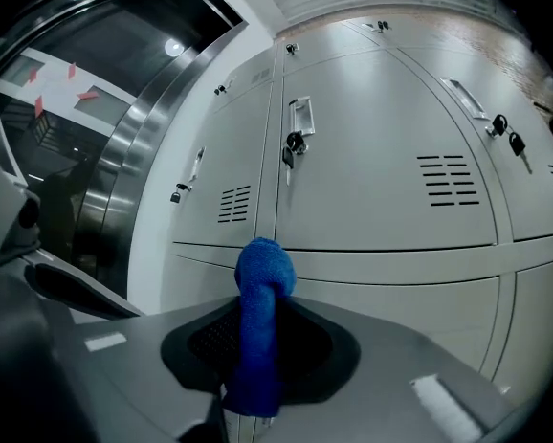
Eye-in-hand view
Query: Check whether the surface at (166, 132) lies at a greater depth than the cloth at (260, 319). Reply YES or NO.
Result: YES
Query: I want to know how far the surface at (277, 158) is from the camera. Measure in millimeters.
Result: About 213 millimeters
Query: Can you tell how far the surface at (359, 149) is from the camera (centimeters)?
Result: About 15.5 centimeters
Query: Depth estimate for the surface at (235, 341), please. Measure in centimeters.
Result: About 7.3 centimeters
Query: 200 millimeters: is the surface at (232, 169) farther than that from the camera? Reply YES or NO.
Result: YES
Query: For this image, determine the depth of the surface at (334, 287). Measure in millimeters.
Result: About 132 millimeters
